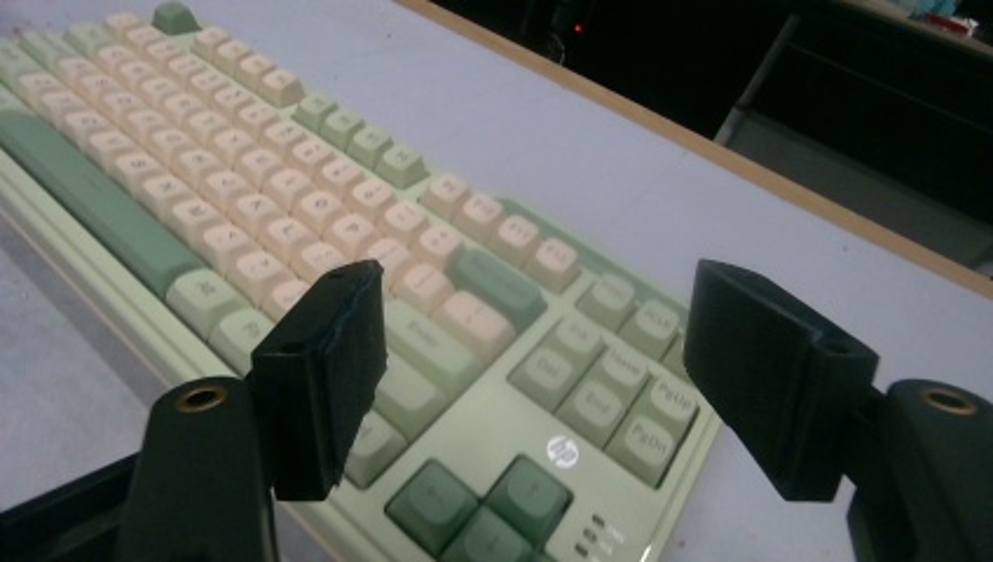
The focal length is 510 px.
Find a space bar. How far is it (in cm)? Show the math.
Pixel: (132, 235)
Opposite edges: (77, 216), (112, 178)
Apparent size = sqrt((112 - 77)^2 + (216 - 178)^2) = 52 px
Physical size ≈ 1.9 cm
Distance = focal length * physical size / apparent size = 510 * 1.9 / 52 = 18.6 cm
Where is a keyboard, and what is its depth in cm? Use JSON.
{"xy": [202, 183], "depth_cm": 20.2}
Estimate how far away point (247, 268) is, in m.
0.173
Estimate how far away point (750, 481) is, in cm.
19.7
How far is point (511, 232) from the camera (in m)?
0.209
